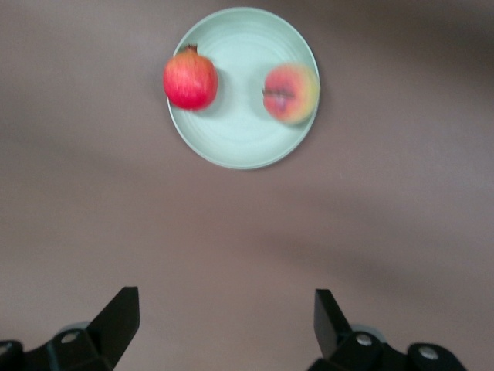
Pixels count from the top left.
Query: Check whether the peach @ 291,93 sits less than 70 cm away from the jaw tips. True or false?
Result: True
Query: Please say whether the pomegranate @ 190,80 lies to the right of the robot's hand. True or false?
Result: False
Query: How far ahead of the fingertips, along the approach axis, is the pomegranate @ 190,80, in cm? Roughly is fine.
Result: 24
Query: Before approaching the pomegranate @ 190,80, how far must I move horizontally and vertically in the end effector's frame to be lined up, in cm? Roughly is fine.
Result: 6 left; 17 up
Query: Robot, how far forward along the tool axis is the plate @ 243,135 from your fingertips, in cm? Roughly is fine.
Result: 32
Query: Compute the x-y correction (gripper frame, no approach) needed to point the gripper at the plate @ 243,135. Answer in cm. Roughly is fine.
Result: 1 right; 10 up
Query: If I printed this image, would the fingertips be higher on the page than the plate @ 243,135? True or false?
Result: False
